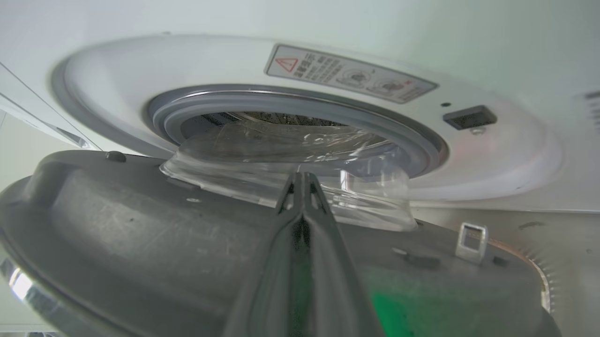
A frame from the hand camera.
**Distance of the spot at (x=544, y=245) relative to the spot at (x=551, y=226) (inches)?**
1.5 in

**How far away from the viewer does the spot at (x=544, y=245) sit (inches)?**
16.5 in

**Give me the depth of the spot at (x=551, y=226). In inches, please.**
16.3 in

